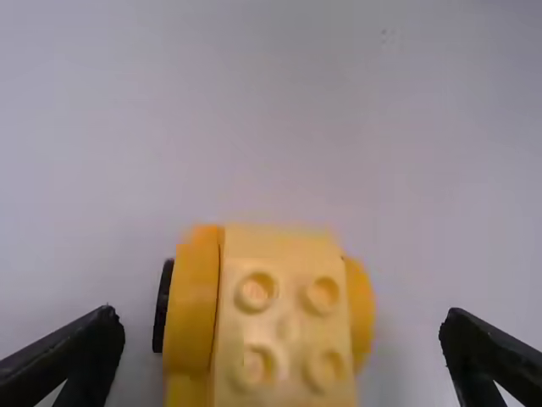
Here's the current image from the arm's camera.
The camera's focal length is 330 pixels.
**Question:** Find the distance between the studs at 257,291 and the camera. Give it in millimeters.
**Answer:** 78 mm

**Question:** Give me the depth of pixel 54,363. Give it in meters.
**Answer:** 0.068 m

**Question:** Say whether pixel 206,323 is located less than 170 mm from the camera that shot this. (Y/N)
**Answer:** Y

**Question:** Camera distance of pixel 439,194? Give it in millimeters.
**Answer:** 159 mm

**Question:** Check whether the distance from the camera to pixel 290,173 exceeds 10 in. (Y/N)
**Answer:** N

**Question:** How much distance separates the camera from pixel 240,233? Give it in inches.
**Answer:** 3.4 in

